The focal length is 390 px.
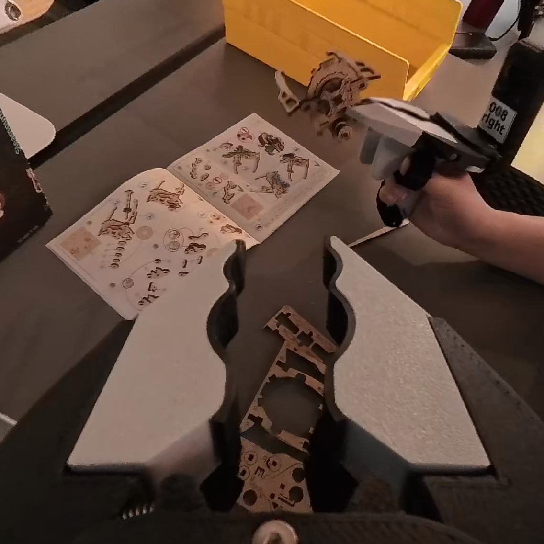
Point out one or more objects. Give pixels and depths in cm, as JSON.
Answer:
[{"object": "brown half-built wooden model assembly", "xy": [327, 100], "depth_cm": 29.1}, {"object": "flat laser-cut plywood parts sheet", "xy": [287, 403], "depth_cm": 33.0}]

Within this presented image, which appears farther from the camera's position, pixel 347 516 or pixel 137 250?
pixel 137 250

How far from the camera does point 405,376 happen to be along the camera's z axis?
0.254ft

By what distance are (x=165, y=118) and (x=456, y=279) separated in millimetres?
397

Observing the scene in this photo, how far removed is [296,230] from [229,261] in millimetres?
314

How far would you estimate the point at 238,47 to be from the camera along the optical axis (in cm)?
57.9

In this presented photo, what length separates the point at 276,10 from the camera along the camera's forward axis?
0.496 m

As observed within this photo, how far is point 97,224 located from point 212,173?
13.7cm

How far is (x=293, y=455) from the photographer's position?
1.024 feet

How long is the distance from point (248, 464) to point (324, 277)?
22.7 centimetres

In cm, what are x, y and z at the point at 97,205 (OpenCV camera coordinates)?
(-17.7, -6.8, 40.3)

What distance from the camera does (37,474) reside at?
6.4cm

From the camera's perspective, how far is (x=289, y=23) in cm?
50.0

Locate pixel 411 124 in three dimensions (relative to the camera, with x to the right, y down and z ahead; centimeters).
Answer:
(11.3, -11.9, 30.8)

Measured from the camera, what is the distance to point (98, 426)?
0.232 feet

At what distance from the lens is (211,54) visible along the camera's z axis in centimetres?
56.5
